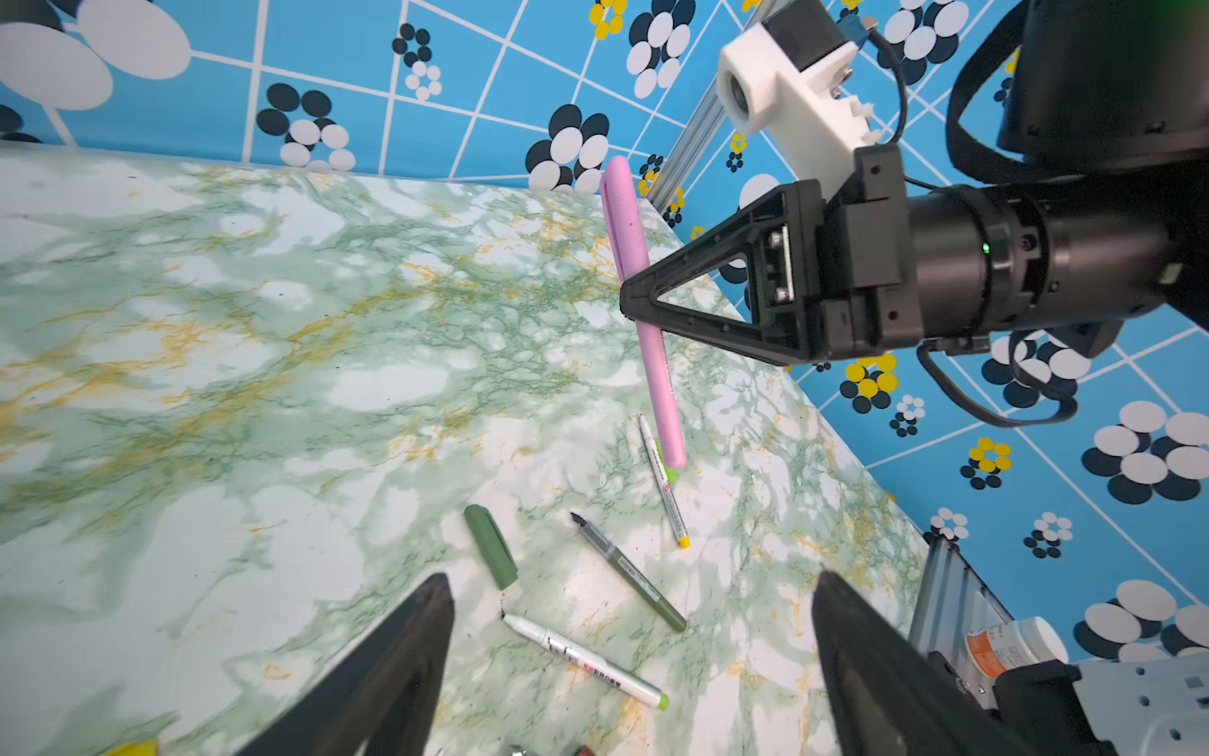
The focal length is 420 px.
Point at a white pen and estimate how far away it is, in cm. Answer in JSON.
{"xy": [543, 636], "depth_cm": 27.9}
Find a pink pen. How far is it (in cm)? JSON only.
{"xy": [631, 256], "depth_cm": 19.3}
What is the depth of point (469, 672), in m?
0.254
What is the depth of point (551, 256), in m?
0.544
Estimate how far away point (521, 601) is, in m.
0.291
